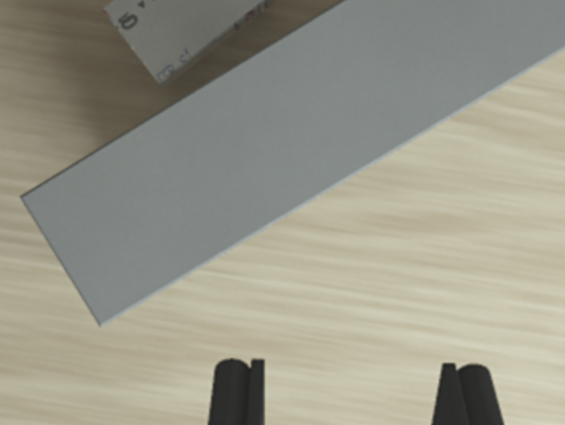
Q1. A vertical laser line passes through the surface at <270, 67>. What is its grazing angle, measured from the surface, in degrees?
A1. 90 degrees.

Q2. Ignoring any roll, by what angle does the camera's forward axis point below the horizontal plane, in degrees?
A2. 89 degrees.

